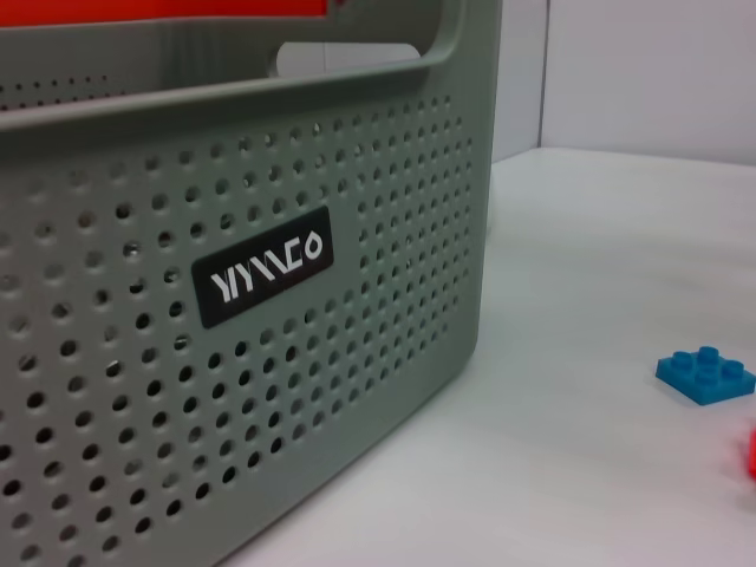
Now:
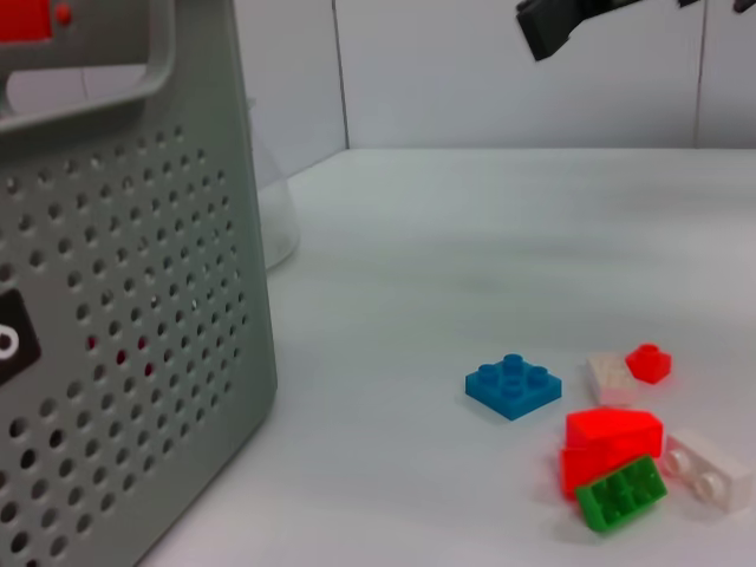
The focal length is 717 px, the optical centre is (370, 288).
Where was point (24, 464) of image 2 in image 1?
[309, 346]
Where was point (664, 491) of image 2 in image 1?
out of view
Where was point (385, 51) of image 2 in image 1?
[594, 53]
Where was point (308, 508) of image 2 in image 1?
[504, 443]
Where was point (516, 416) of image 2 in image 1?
[708, 402]
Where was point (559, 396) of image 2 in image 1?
[752, 391]
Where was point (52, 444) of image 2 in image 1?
[328, 336]
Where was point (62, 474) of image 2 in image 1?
[330, 362]
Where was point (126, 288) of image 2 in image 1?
[392, 224]
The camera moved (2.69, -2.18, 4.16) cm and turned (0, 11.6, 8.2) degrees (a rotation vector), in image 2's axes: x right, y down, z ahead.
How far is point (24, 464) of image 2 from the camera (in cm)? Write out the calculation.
Match in image 1: (309, 346)
Lens distortion: small
Without the rotation = (309, 346) rotated by (0, -11.6, -8.2) degrees = (168, 367)
Parallax in x = 168 - 24 = 144 px
Pixels from centre = 168 - 370 = -202 px
Depth = (focal length · move right - pixels from centre · move ahead) / parallax = (717 · 2.69 - (-202) · 4.16) / 144 = (1928.73 - (-840.32)) / 144 = 2769.05 / 144 = 19.2 cm
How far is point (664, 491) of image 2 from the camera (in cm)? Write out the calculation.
Match in image 1: out of view, so can't triangulate
Depth by eye ≈ 25.9 cm
